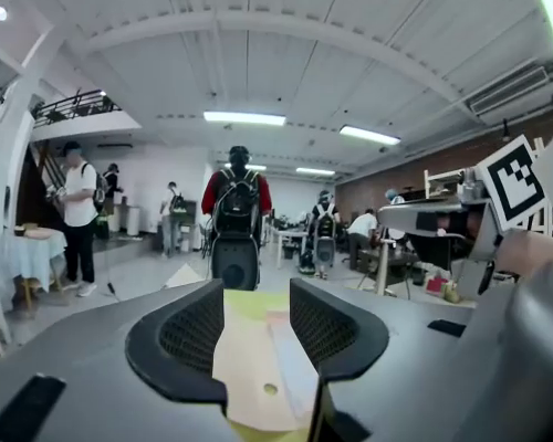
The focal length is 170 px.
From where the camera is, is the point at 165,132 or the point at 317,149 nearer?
the point at 165,132

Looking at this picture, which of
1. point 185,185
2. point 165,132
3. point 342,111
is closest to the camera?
point 342,111

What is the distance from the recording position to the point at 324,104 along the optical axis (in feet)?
7.641

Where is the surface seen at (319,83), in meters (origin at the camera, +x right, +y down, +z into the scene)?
(0.647, -1.867, 1.849)

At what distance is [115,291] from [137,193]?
10.457 ft

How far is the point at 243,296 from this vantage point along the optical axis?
64.4 centimetres

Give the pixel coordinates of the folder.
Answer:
(246, 375)

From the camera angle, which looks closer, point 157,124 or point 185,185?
point 157,124

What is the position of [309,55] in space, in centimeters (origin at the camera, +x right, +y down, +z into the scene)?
(44.4, -187.3, 138.8)

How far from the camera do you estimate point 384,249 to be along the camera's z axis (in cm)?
63.8

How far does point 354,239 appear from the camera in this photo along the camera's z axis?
3.577 metres

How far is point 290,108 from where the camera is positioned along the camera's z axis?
248.9 cm

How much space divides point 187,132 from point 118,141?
218.6 cm

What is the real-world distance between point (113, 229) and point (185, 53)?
451.2 cm

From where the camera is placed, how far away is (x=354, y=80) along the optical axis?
1.711 m

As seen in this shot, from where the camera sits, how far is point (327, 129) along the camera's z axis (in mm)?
3157

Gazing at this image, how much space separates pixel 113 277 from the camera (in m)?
1.732

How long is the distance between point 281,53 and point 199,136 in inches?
113.82
